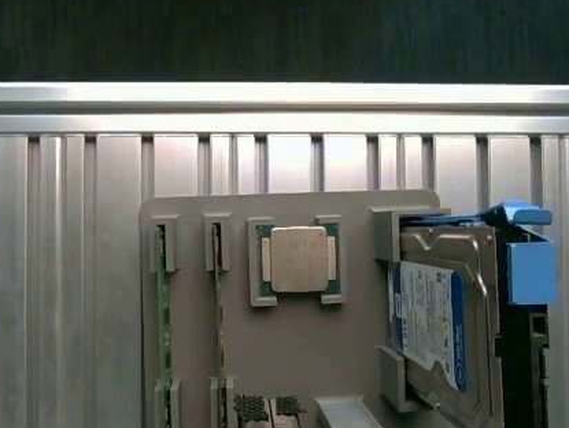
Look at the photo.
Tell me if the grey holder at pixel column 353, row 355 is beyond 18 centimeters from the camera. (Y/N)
Y.
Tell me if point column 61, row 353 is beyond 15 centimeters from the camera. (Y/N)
Y.
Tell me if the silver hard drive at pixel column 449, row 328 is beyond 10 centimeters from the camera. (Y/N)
Y.
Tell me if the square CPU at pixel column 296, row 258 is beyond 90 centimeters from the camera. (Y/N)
N.
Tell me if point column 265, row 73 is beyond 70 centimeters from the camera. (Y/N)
Y.
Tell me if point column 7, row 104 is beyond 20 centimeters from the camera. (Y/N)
Y.
